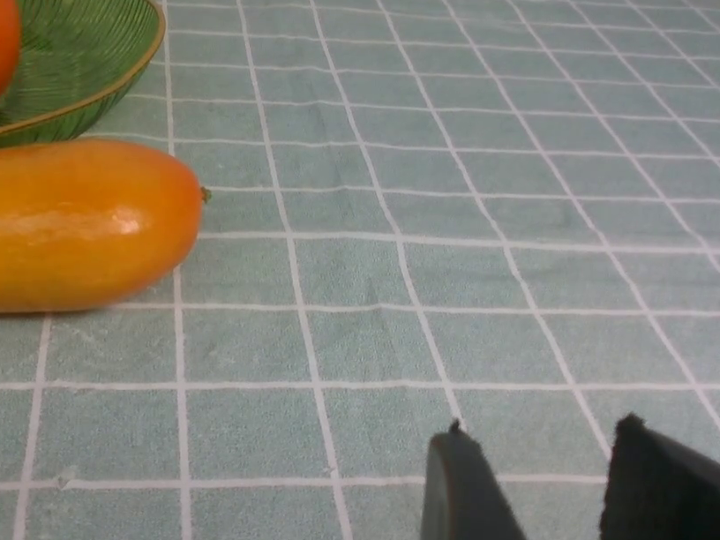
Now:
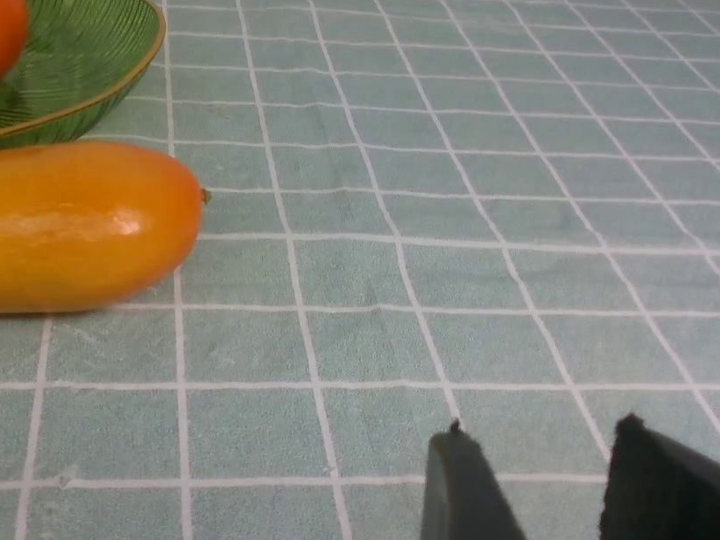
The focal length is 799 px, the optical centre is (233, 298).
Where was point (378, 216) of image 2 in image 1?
[379, 215]
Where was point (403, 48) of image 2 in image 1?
[404, 46]
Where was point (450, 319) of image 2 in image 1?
[451, 319]
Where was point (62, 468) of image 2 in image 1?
[61, 469]
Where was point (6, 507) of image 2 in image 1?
[5, 508]
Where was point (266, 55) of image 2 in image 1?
[267, 53]
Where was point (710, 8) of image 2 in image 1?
[712, 5]
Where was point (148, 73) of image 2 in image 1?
[148, 71]
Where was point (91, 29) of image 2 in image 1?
[90, 27]
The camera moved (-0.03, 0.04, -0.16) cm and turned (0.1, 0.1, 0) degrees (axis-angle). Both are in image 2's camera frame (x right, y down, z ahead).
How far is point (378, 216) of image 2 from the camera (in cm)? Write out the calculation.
In image 1: (379, 215)
Lens distortion: small
Corrected for the turn = (379, 215) rotated by (-0.1, -0.1, 0) degrees = (378, 216)
Shift in x = 378 - 378 = 0 px, too small to triangulate
Estimated depth ≈ 35.7 cm
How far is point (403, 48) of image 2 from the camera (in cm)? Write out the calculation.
In image 1: (404, 46)
Lens distortion: small
Corrected for the turn = (404, 46) rotated by (-0.1, -0.1, 0) degrees = (402, 48)
Shift in x = 402 - 403 = -1 px, too small to triangulate
Estimated depth ≈ 48.7 cm
